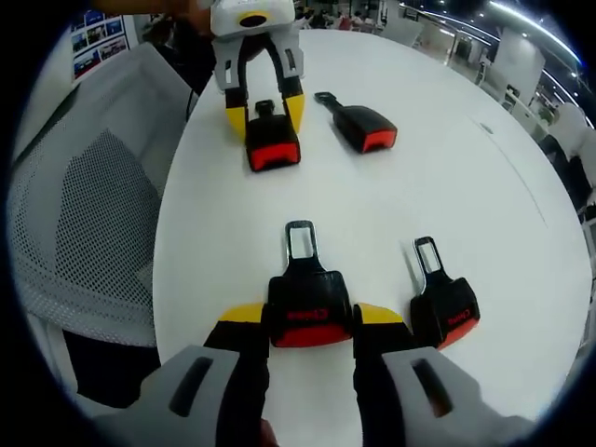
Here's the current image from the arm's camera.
Query: Depth check: is the spot at (220, 210) in front of the spot at (264, 310) from the camera's point of view?
Result: No.
Query: I want to know how far the spot at (380, 209) is from the camera. Tell me briefly.
Result: Roughly 17.1 cm from the viewpoint.
Query: Let me know the depth of the spot at (185, 182). Tell me briefly.
Result: The depth is 18.8 cm.
Query: Under 30 cm from the camera, the spot at (303, 378)?
Result: Yes.
Query: What depth would a depth sensor at the camera report for the spot at (312, 223)? Tell me briefly.
Result: Roughly 15.6 cm.
Query: Find the real distance, not the image one, between the spot at (220, 210) and the spot at (380, 209). Tell me briefly.
Result: That's roughly 14.6 cm.
Query: From the spot at (245, 207), how far is the spot at (185, 182)? Tell me briefly.
Result: That's roughly 8.6 cm.
Query: Tell me how far into the scene the spot at (245, 207) sits, measured from the camera. Tell me briefly.
Result: It's about 17.1 cm away.
